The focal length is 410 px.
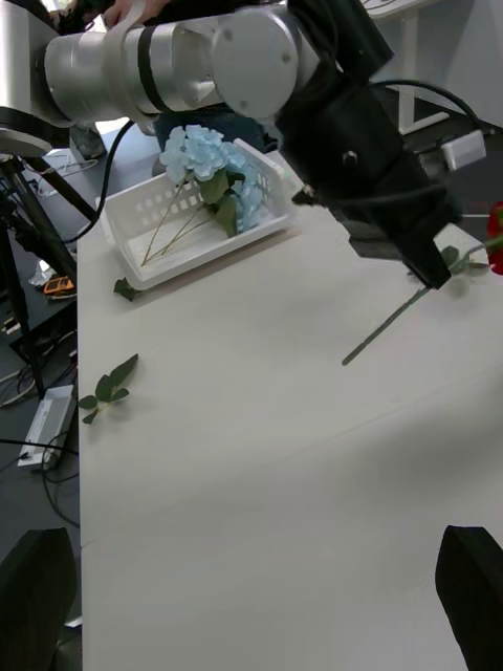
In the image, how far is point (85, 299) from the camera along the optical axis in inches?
34.40

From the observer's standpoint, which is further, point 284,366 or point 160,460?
point 284,366

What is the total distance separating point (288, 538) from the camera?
1.465ft

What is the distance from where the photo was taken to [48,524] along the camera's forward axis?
137.5 cm

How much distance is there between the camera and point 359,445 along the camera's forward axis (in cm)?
50.0

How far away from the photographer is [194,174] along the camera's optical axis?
81.5 centimetres

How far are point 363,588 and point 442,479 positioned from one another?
0.145 metres

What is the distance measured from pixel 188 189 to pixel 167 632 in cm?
86.0

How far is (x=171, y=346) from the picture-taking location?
0.704m

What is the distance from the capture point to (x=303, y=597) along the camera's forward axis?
1.330 feet

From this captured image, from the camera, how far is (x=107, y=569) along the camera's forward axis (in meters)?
0.469

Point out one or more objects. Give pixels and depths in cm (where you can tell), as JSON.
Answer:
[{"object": "red flower", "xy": [493, 224]}, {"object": "single sprig", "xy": [104, 387], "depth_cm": 66.5}]

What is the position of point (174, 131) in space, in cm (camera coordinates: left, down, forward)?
(14.3, -40.9, 81.5)

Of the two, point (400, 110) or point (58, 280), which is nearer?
point (58, 280)

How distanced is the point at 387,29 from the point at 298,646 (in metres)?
3.570

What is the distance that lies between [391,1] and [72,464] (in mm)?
2720

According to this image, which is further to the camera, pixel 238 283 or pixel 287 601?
pixel 238 283

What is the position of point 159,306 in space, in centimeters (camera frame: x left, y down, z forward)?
(16.5, -5.8, 78.8)
